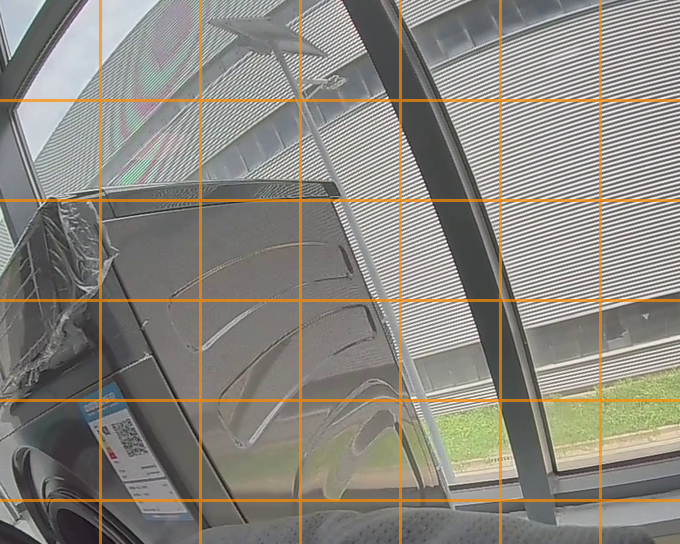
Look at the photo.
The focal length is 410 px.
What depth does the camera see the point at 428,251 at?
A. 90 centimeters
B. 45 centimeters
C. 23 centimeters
A
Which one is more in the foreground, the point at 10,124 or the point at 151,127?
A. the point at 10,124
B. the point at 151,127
B
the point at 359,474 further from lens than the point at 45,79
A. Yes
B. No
B
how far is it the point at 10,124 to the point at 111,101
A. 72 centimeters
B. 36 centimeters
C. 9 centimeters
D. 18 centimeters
A
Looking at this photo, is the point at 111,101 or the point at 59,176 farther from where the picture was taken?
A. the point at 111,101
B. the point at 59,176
B
